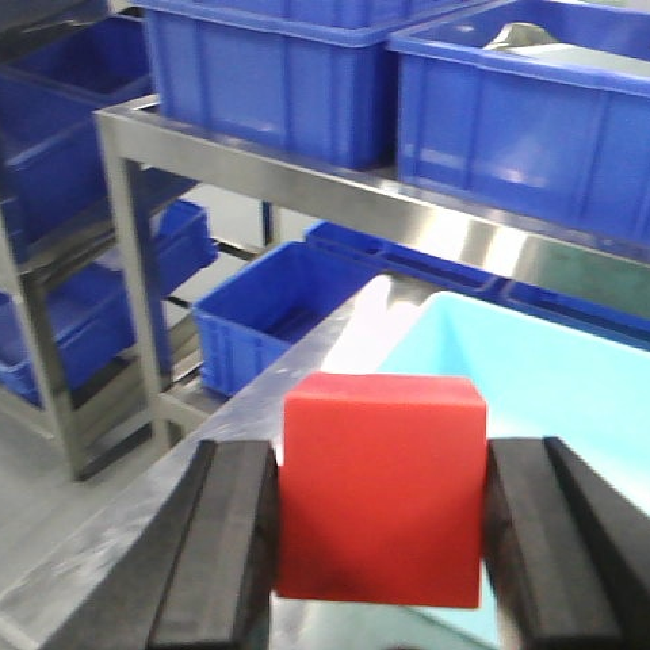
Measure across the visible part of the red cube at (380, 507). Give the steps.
Actual span ≈ 4.0 cm
Edge pixels: (376, 603), (387, 374)
Span in pixels = √((387 - 376)² + (603 - 374)²) = 229 px
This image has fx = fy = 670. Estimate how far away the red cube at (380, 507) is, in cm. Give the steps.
Distance from the camera = focal length · actual span / span in pixels = 670 · 4.0 / 229 = 11.7 cm
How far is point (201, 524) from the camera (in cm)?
9.2
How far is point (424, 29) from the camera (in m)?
0.764
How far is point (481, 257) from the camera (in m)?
0.718
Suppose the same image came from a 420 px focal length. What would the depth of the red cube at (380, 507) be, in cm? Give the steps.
Distance from the camera = focal length · actual span / span in pixels = 420 · 4.0 / 229 = 7.3 cm
